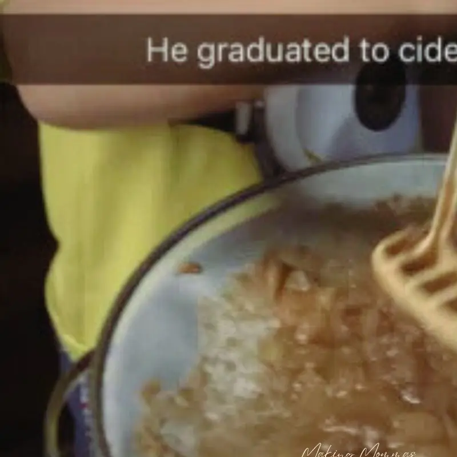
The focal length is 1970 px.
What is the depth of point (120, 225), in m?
0.981
